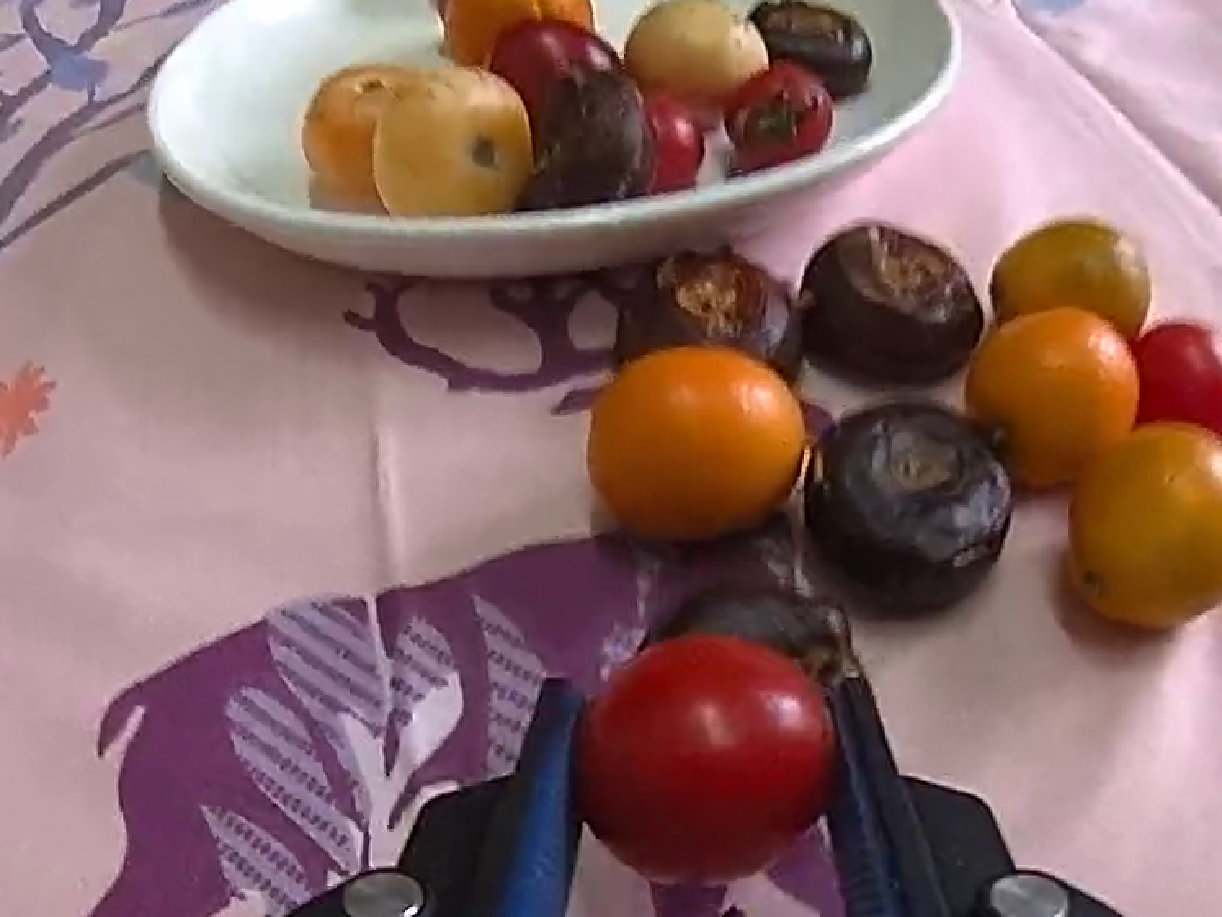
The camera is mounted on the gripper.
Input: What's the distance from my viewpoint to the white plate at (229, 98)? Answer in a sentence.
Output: Looking through the camera, the white plate at (229, 98) is about 0.286 m away.
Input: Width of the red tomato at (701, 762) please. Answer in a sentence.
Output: The physical width of the red tomato at (701, 762) comes out to 0.029 m.
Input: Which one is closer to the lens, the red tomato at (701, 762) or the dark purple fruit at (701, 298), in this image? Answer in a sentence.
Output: Between the red tomato at (701, 762) and the dark purple fruit at (701, 298), the lens is nearest to the red tomato.
